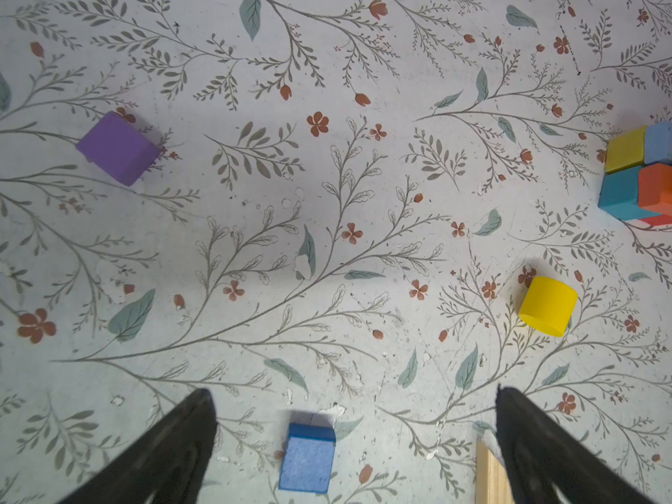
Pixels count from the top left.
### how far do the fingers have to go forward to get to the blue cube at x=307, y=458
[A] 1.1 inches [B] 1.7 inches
[B]

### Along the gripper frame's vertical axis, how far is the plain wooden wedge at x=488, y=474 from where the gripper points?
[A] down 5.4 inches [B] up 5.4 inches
[A]

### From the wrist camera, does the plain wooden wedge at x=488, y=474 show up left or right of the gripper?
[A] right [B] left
[A]

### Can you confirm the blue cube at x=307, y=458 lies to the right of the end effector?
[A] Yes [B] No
[B]

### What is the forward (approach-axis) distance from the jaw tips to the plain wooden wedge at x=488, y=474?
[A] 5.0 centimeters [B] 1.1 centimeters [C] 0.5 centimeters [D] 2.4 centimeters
[A]

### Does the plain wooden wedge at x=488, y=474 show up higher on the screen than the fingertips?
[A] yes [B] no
[B]

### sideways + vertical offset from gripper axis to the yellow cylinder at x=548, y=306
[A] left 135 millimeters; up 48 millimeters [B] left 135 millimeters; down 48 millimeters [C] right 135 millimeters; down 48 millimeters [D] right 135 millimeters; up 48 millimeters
[C]

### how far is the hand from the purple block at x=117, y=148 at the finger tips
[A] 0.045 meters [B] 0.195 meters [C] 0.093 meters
[B]

